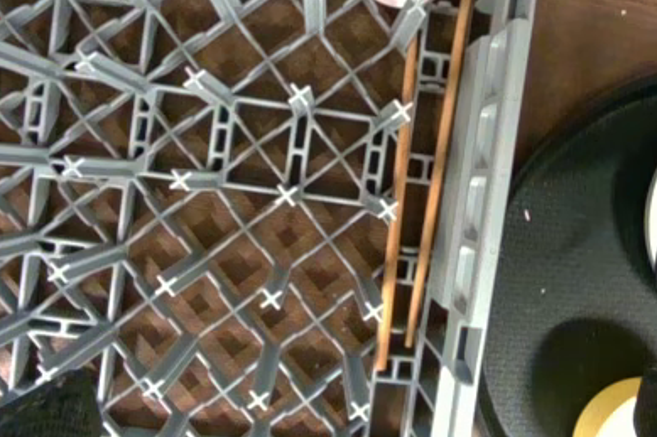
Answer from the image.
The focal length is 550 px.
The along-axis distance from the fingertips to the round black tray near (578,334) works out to 9.4 inches.
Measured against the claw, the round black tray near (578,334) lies right.
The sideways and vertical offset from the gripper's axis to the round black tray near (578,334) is 5.8 inches right and 7.2 inches down.
